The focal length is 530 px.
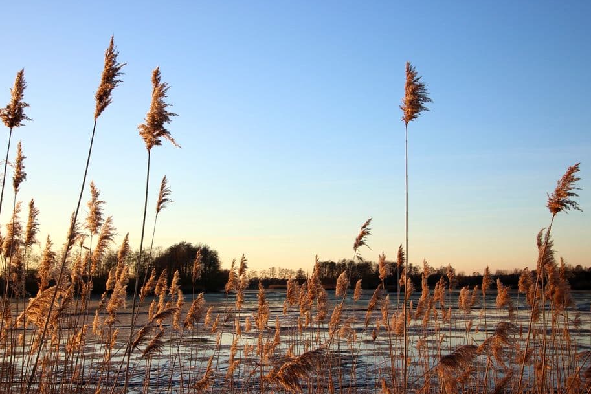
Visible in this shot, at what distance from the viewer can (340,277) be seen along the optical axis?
26.6 ft

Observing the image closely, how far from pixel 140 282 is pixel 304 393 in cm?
1296

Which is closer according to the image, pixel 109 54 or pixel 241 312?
pixel 109 54

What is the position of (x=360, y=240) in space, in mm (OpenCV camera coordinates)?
(723, 495, 5945)

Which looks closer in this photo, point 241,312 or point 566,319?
point 566,319

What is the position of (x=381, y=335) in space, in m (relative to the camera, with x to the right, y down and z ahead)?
(2.42, 3.92, 15.03)

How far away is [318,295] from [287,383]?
4.58 metres

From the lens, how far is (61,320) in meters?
6.24

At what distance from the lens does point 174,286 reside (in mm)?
7348

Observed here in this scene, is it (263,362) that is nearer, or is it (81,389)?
(81,389)

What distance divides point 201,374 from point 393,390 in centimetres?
401

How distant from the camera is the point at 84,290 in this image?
6.55 metres

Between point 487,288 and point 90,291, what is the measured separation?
662 cm

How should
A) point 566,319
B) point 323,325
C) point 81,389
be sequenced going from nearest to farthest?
point 81,389
point 566,319
point 323,325

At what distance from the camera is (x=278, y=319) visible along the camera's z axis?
7407mm

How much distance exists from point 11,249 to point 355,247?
3.66 m

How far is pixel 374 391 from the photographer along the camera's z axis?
24.8 ft

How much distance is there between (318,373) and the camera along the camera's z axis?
216 inches

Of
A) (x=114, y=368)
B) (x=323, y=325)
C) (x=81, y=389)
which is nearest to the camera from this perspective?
(x=81, y=389)

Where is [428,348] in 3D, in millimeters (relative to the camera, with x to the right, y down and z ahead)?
(2841, 3248, 11435)

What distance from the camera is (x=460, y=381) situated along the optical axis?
5732 millimetres

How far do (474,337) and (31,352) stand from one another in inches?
378

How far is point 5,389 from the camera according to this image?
453 centimetres
